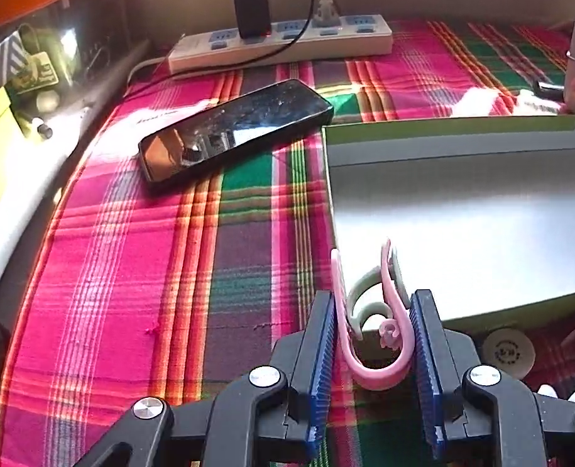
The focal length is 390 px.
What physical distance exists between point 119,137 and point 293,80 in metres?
0.175

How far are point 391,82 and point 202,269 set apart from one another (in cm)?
24.9

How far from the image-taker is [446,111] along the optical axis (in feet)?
0.975

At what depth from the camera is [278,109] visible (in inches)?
12.18

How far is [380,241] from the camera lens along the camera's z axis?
0.723ft

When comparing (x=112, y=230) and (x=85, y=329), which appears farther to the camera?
(x=112, y=230)

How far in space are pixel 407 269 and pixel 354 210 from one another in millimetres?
53

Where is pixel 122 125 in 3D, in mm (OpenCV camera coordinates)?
(-169, -102, 353)

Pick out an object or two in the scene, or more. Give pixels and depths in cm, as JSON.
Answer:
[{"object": "pink clip", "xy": [377, 378], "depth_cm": 9.9}, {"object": "plaid bench", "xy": [151, 254], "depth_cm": 24.2}, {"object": "box", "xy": [503, 210], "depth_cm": 22.1}]

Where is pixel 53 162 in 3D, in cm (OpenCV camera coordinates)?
(-24.2, -6.4, 33.8)

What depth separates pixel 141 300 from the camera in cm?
22.0

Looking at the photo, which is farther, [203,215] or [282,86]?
[282,86]

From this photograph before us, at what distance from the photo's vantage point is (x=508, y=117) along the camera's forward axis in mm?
230

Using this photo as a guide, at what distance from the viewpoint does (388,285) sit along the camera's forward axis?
0.357 feet

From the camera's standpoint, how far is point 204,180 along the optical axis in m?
0.278

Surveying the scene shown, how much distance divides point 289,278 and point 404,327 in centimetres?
12.0

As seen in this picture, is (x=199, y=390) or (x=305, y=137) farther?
(x=305, y=137)

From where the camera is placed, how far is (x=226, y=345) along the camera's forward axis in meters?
0.196
